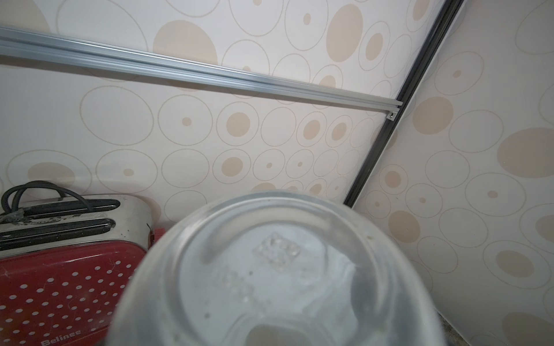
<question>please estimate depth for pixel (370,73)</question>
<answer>550 millimeters</answer>
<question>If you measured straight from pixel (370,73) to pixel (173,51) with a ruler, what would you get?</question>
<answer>502 millimeters</answer>
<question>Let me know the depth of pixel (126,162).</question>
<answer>395 millimeters</answer>
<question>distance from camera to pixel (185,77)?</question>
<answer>331 millimeters</answer>
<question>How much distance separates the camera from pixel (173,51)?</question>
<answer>332 millimeters</answer>
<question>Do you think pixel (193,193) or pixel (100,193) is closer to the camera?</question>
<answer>pixel (100,193)</answer>
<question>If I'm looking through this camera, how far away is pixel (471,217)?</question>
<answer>529 millimeters</answer>
